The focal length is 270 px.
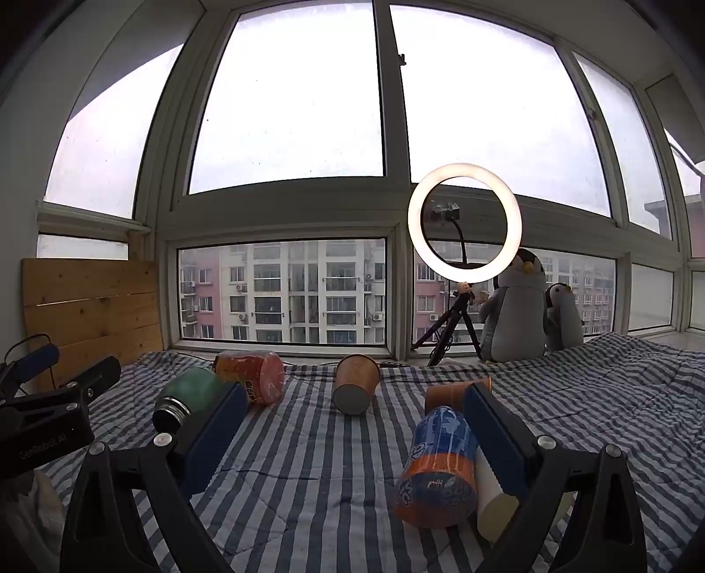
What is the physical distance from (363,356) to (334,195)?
0.410 meters

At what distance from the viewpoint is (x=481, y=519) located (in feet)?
0.438

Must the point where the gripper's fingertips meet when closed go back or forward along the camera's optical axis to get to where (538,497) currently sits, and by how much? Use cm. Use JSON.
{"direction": "back", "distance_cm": 8.7}

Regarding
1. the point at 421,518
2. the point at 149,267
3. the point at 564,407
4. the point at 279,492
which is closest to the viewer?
the point at 421,518

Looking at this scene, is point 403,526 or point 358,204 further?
point 358,204

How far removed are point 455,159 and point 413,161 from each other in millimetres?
132

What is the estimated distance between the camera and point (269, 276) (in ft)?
2.384

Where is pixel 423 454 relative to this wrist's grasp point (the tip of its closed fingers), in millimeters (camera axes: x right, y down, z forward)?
(54, 81, 59)

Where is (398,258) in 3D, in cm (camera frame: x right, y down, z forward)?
(11.0, -11.6, 65.8)

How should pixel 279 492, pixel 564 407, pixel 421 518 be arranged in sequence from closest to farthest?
1. pixel 421 518
2. pixel 279 492
3. pixel 564 407

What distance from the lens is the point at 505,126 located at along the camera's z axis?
0.644 meters

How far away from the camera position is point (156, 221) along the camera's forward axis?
65.1 centimetres

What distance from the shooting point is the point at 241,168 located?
664mm

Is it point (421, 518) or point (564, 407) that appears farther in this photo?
point (564, 407)

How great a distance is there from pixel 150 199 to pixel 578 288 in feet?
4.679

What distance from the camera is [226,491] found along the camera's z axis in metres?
0.195

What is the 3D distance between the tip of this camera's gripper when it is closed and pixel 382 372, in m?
0.413

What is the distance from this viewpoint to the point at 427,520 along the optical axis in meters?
0.159

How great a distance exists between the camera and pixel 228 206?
2.128 feet

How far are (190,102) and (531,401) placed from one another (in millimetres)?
1236

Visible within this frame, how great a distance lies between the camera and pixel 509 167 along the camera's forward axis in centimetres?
66.5

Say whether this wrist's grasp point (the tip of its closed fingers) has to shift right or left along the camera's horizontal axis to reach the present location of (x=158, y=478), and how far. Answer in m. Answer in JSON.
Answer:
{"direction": "left", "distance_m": 0.052}

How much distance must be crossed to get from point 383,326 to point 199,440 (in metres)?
0.676

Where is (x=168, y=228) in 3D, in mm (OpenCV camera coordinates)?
(-561, -234, 658)

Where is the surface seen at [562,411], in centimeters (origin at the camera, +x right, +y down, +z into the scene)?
(32.2, 16.3, 30.5)

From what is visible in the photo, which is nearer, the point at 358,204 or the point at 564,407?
the point at 564,407

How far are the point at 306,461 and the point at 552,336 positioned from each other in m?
0.685
